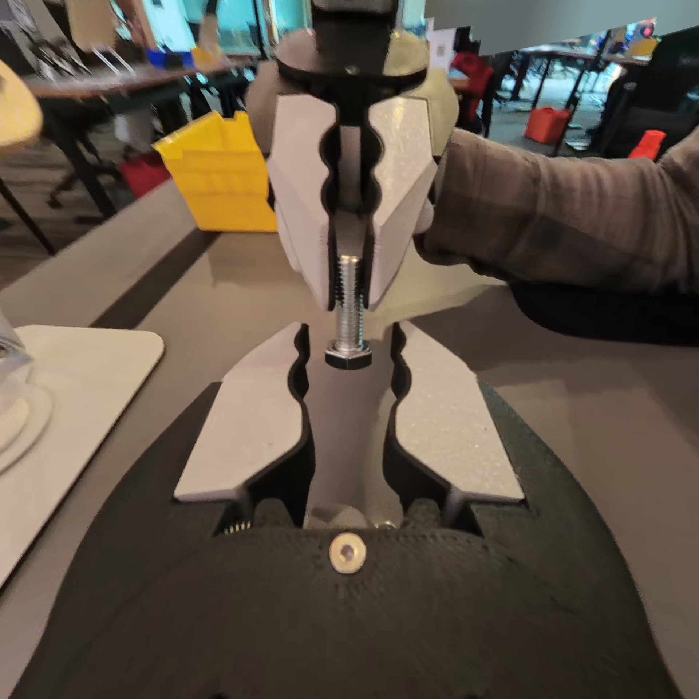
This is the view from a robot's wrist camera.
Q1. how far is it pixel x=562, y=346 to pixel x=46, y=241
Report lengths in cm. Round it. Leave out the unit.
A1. 188

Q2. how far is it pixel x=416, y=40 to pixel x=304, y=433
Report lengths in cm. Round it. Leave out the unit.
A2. 19

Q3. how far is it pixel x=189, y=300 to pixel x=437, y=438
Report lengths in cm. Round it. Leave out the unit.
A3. 32

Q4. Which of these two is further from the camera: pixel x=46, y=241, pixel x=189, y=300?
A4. pixel x=46, y=241

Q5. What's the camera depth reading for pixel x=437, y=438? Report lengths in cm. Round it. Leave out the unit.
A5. 7

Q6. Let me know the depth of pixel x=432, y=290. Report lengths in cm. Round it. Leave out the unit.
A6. 33

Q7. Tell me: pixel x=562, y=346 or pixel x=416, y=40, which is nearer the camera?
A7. pixel x=416, y=40

